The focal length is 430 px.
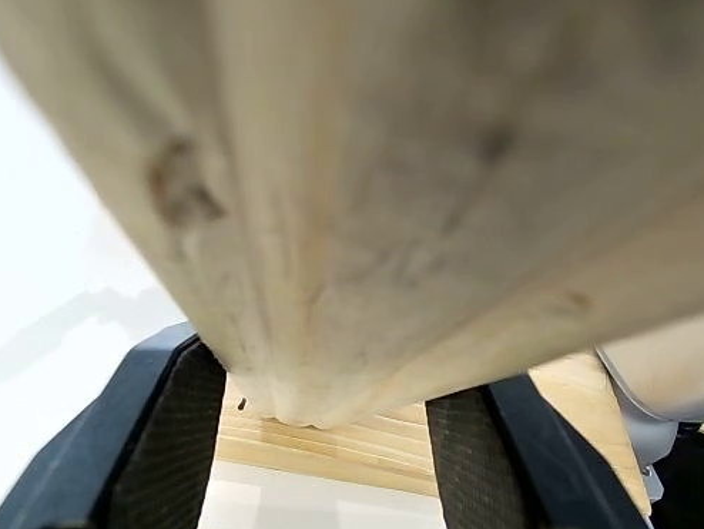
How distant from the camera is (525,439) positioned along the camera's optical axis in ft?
0.205

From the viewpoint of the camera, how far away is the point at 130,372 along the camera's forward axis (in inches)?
2.54

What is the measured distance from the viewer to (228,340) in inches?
2.90

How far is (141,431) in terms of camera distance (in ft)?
0.193

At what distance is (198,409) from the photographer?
0.072 meters

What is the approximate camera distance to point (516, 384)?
2.78 inches

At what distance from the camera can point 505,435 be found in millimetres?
63

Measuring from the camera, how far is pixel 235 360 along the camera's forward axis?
8.0 centimetres

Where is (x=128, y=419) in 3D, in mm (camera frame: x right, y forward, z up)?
(-32, 59, -22)

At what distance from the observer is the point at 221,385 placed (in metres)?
0.078

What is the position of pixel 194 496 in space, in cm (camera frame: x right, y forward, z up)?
(-2.7, 7.2, -4.0)

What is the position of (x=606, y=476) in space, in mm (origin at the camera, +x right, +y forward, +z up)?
(36, 61, -30)
